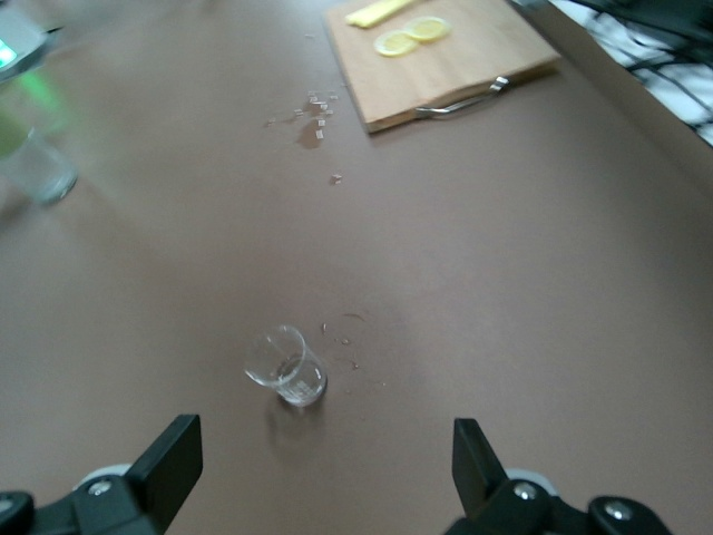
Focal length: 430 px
- How far should I advance the hand so its fingertips are level with the cup located at (281, 362)? Use millimeters. No need to be exact. Digits only.
= 214
- need to line the fingers up with the cup located at (281, 362), which way, left or right?
= left
